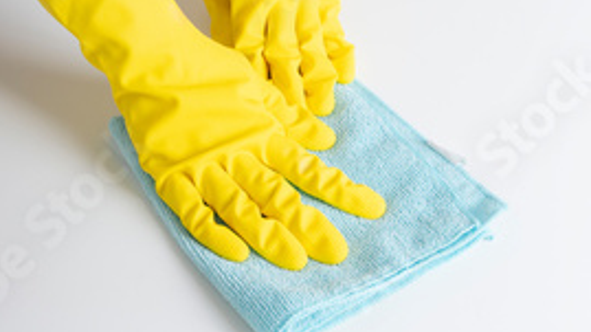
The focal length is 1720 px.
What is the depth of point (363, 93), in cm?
106.0
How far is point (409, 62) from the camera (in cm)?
108.9
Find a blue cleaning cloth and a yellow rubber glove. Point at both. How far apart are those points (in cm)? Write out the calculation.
Blue cleaning cloth: at (374, 249), depth ≈ 96.2 cm
Yellow rubber glove: at (174, 84), depth ≈ 102.7 cm
Gap across the image ≈ 14.6 cm
Depth gap = 102.7 − 96.2 = 6.5 cm
Distance = √(gap across the image² + depth gap²) = √(14.6² + 6.5²) = 16.0 cm
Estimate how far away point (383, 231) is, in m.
0.97
